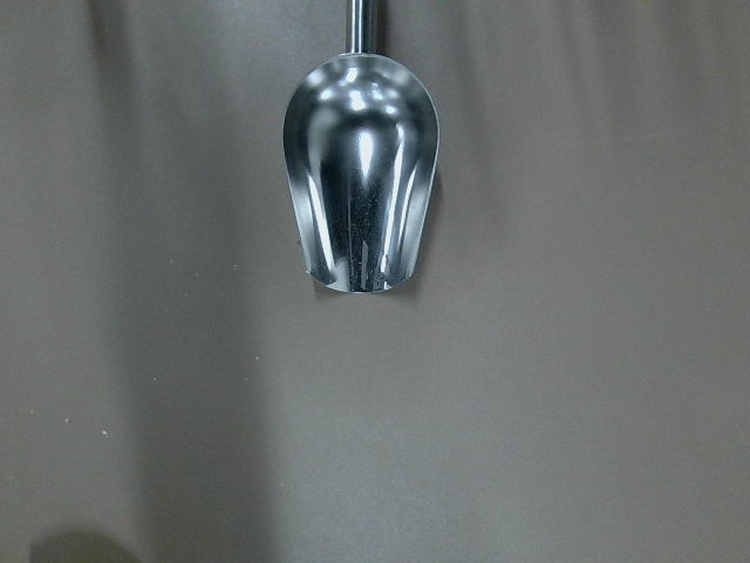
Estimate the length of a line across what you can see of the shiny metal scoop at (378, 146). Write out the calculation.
Physical size ≈ 9.3 cm
Edge pixels: (285, 146), (437, 146)
Apparent size = 437 - 285 = 152 px
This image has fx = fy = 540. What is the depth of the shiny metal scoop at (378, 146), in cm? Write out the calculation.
Depth = focal length · physical size / apparent size = 540 · 9.3 / 152 = 33.0 cm
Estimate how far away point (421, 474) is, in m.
0.368
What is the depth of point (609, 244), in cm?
37.2
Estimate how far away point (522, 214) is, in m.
0.371
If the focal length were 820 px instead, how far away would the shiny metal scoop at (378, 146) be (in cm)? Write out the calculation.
Depth = focal length · physical size / apparent size = 820 · 9.3 / 152 = 50.2 cm
